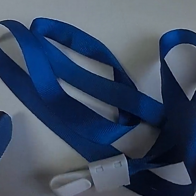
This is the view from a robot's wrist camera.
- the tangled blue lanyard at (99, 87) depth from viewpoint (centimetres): 12.6
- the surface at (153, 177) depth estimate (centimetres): 10.6
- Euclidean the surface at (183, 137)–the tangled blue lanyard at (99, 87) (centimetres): 5.6
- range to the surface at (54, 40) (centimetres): 14.4
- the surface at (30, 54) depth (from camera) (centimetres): 11.6
